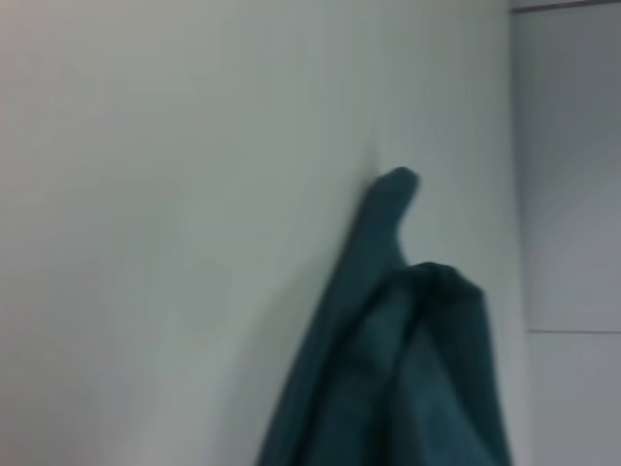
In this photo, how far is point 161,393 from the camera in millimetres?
174

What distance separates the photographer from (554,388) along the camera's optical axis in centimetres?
108.8

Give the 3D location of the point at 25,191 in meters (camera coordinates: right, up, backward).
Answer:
(-0.045, 0.007, -0.134)

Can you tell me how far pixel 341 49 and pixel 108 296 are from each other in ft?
0.60

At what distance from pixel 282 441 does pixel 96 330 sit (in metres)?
0.10

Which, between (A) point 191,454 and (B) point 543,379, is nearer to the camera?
(A) point 191,454

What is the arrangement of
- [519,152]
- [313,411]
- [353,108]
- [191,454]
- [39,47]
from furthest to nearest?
[519,152]
[353,108]
[313,411]
[191,454]
[39,47]

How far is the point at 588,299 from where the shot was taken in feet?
3.33

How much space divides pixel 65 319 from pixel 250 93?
0.333 ft

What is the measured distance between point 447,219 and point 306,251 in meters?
0.28

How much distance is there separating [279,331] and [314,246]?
4.2 cm

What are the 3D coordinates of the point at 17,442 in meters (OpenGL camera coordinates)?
(-0.045, -0.032, -0.129)

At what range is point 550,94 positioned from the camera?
0.92 metres

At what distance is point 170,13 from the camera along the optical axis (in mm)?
184

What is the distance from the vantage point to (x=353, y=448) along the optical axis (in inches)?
9.89

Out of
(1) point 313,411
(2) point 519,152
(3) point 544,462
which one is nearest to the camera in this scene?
(1) point 313,411

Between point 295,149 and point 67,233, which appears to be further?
point 295,149

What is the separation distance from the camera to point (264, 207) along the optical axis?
233 mm

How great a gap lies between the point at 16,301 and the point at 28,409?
0.02 metres

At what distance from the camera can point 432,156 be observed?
485mm

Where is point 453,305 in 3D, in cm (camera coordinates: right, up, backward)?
(5.2, -2.7, -31.6)

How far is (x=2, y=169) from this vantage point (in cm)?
12.9

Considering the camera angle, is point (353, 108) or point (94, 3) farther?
point (353, 108)
